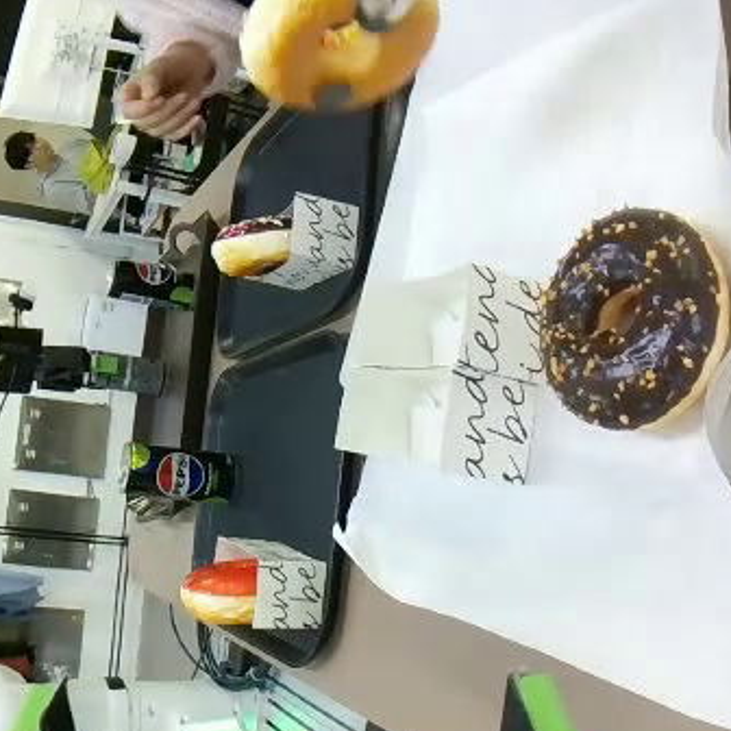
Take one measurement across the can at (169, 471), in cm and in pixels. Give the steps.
Actual span ~ 10.9 cm
Endpoints: (124, 467), (233, 479)
Span in the image = sqrt((233 - 124)**2 + (479 - 467)**2) = 110 px
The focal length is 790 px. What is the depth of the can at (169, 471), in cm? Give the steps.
Depth = focal length * actual span / span in the image = 790 * 10.9 / 110 = 78.3 cm
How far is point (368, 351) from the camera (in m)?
0.460
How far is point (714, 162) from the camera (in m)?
0.275
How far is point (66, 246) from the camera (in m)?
3.088
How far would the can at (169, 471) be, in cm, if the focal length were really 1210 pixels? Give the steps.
Depth = focal length * actual span / span in the image = 1210 * 10.9 / 110 = 119.9 cm
